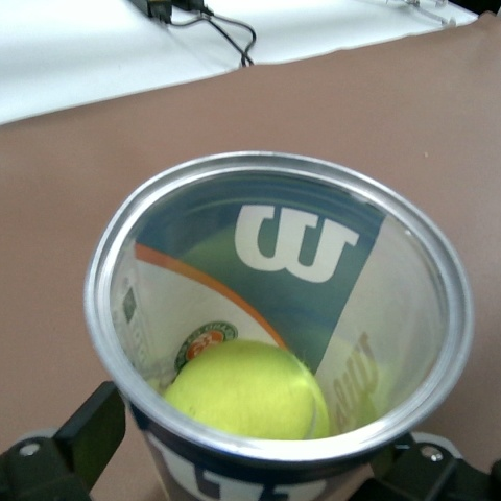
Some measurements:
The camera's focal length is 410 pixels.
To get my fingers lined up with the can at [278, 273], which way and how far do I move sideways?
=> Right: 0.014 m
Distance of the ball at [246, 388] from the gripper fingertips?
=> 0.011 m
Along the gripper's pointing direction, how far is the fingertip plane from the can at [278, 273]?
=> 0.019 m
How far up or down in the gripper frame must the TCP shift to be aligned with the can at [278, 273]?
=> Up: 0.052 m
